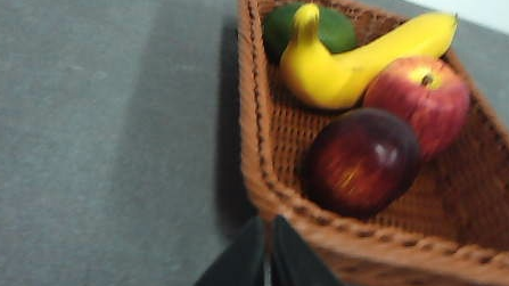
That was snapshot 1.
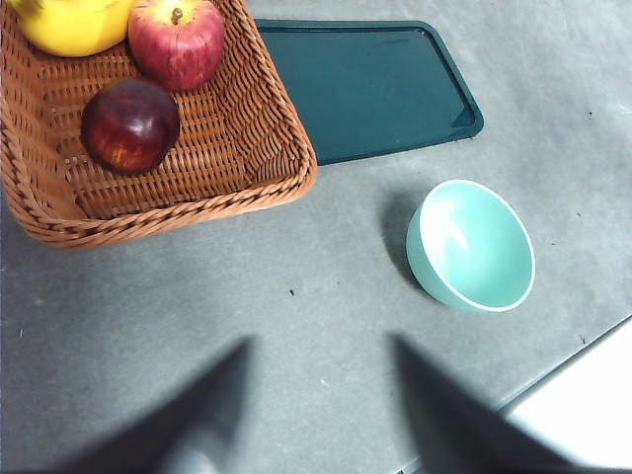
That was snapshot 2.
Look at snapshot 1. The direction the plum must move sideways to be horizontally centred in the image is left.
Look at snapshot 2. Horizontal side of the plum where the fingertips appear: right
